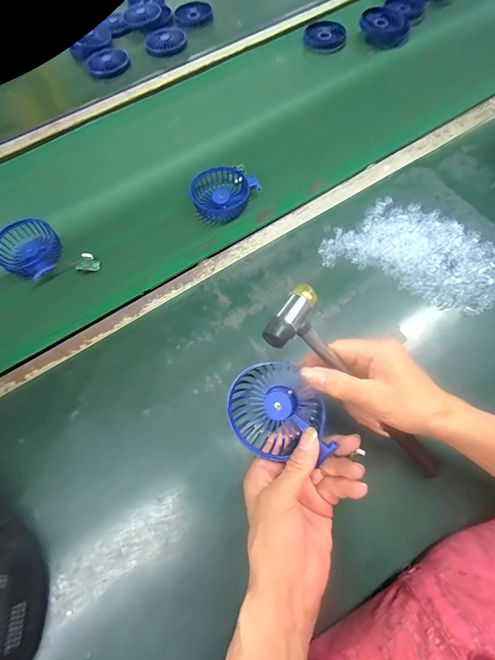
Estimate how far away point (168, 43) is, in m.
0.671
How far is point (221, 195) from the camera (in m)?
0.478
